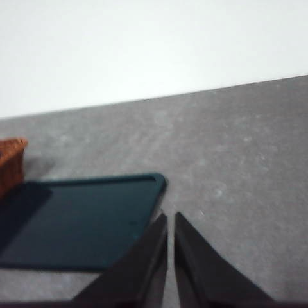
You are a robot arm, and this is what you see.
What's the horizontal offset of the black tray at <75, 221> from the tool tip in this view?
left 120 millimeters
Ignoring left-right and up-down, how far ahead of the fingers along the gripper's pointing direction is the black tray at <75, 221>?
208 millimeters
